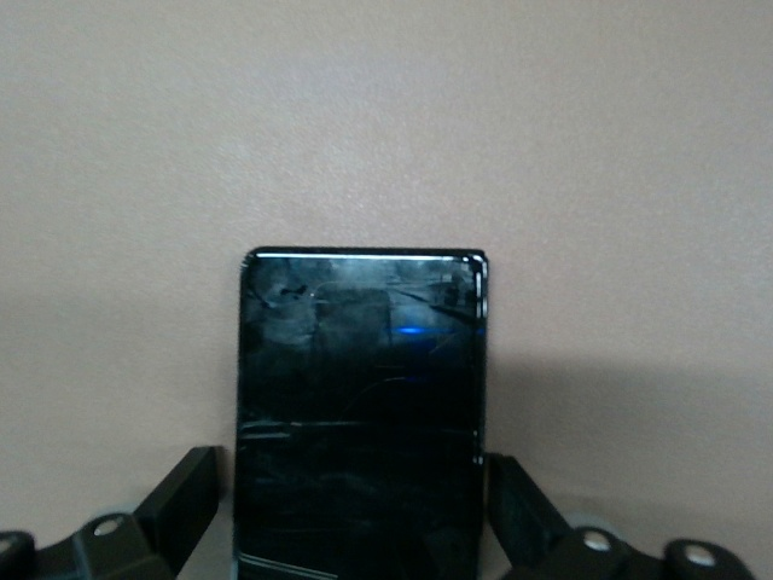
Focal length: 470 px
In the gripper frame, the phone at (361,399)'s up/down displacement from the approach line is 3.2 centimeters up.
